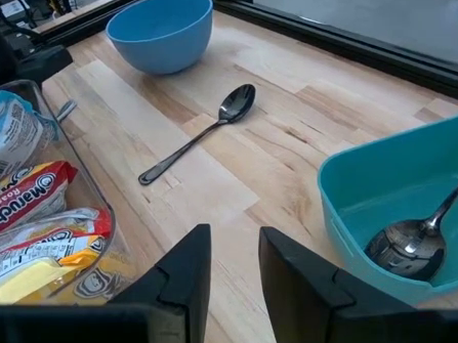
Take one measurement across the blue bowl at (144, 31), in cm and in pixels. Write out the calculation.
Actual size ≈ 14.0 cm
Edge pixels: (109, 35), (209, 35)
Size in pixels = 209 - 109 = 100 px
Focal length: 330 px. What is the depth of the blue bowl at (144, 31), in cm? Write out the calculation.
Depth = focal length × actual size / size in pixels = 330 × 14.0 / 100 = 46.2 cm
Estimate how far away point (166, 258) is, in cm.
7.9
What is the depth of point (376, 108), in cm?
35.2
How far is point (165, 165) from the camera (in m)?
0.357
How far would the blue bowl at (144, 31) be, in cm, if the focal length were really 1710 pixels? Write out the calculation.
Depth = focal length × actual size / size in pixels = 1710 × 14.0 / 100 = 239.4 cm
